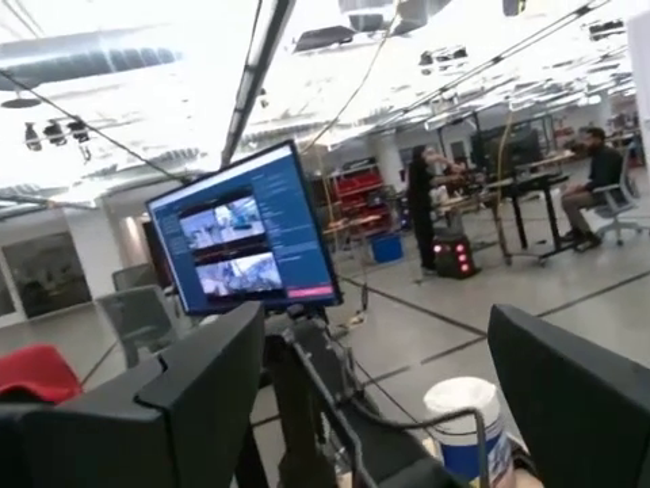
What's the camera's distance to the spot at pixel (x=615, y=283)?
=> That's 379 centimetres.
What's the length of the vector from the spot at pixel (x=438, y=87) to the spot at pixel (x=493, y=157)?
=> ~109 centimetres
Between the spot at pixel (x=94, y=374) and the spot at pixel (x=611, y=172), how far is it?
=> ~565 centimetres
